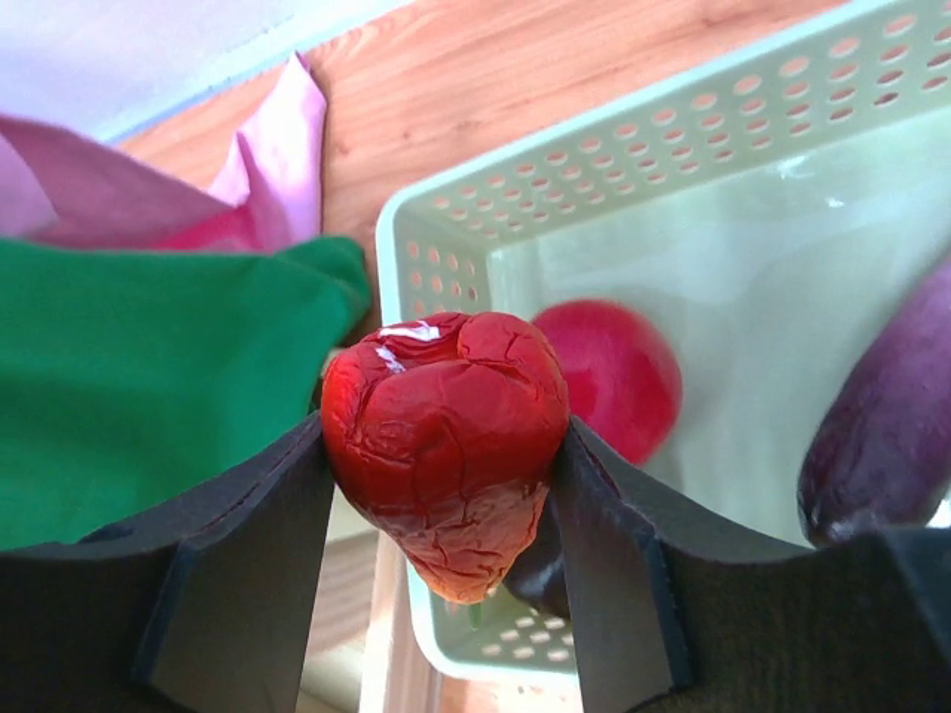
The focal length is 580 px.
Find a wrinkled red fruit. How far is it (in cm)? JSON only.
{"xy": [443, 409], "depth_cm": 11.0}
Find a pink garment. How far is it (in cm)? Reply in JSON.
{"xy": [75, 192], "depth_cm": 29.5}
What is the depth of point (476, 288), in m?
0.32
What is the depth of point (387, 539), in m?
0.29
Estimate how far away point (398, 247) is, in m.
0.27
